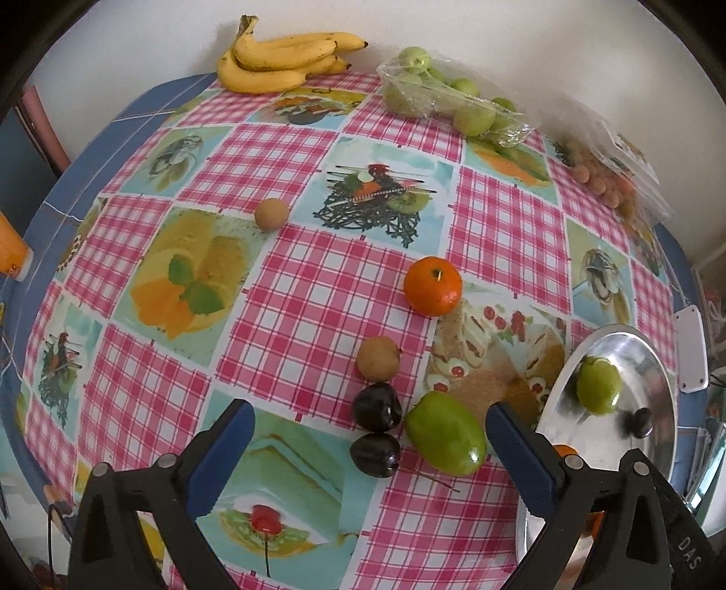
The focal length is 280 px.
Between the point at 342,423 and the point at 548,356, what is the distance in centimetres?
16.1

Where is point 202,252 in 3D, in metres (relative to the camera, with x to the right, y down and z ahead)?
(-0.131, -0.053, 0.188)

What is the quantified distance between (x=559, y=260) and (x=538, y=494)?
228mm

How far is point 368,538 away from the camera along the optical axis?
0.439 feet

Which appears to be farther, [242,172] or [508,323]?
[242,172]

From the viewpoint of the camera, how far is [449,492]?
14.8 cm

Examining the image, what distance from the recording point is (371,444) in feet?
0.454

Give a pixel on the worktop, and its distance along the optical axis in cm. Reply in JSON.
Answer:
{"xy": [318, 291], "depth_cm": 18.5}

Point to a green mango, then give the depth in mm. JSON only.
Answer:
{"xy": [446, 434], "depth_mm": 132}

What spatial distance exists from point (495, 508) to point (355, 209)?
24.7 centimetres

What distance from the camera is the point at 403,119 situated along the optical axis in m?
0.263

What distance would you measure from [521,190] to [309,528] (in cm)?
34.3

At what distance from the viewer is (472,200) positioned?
224 millimetres

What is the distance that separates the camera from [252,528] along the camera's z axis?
0.421ft

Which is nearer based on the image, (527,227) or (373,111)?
(527,227)

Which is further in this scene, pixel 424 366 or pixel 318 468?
pixel 424 366

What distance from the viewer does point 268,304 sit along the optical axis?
0.179 metres

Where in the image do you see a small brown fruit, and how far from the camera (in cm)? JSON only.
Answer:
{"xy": [378, 359], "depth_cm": 15.2}

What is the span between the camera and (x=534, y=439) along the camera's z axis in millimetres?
77

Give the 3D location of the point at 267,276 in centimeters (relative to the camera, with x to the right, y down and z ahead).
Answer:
(-7.1, -3.0, 18.6)
